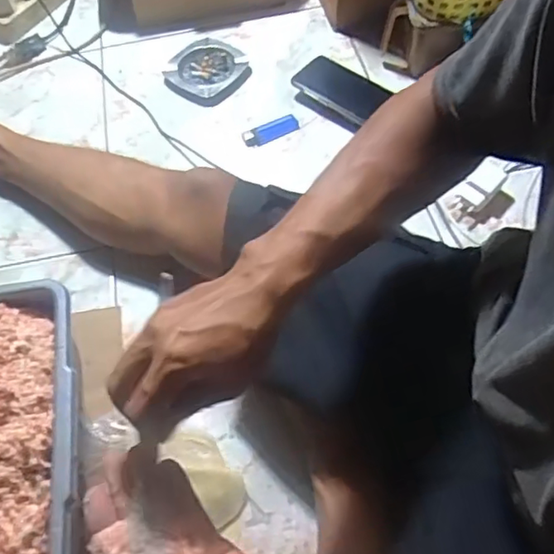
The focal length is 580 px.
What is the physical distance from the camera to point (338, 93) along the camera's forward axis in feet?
2.629

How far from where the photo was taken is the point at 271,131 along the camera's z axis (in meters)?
0.806

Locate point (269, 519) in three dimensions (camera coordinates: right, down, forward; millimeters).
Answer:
(-10, 227, 577)

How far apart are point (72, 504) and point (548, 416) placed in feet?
1.148

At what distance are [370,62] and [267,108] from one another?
183mm

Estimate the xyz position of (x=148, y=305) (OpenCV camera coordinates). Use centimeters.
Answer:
(-15.4, 3.3, 68.6)

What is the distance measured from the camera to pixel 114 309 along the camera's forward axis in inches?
26.78

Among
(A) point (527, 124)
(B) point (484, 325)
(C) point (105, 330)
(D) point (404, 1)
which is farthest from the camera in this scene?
(D) point (404, 1)

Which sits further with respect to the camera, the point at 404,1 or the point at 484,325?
the point at 404,1

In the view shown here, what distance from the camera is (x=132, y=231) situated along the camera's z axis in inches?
25.91

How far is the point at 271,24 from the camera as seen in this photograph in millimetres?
934

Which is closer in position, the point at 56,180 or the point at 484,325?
the point at 484,325

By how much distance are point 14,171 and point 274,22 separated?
0.491 meters

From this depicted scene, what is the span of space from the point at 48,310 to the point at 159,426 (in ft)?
0.782

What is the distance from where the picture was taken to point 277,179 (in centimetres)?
77.0

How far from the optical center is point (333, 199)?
427 mm

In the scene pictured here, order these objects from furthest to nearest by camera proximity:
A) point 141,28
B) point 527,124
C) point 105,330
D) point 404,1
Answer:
point 141,28, point 404,1, point 105,330, point 527,124

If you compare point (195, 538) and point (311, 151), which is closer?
point (195, 538)

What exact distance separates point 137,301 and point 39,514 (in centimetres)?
27.0

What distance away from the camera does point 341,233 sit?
417mm

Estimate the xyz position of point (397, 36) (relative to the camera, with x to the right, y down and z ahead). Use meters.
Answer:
(0.183, -0.366, 0.870)

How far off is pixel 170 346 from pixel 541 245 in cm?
24.5

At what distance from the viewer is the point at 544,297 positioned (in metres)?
0.393
